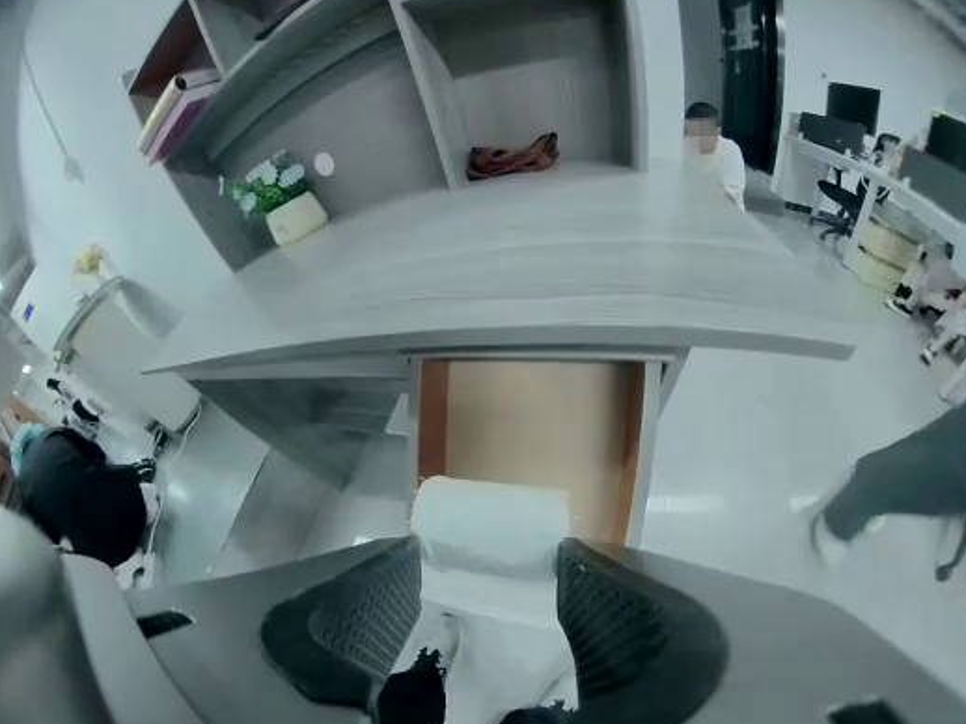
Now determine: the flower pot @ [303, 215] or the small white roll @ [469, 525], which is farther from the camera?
flower pot
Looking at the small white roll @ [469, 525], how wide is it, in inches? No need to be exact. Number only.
1
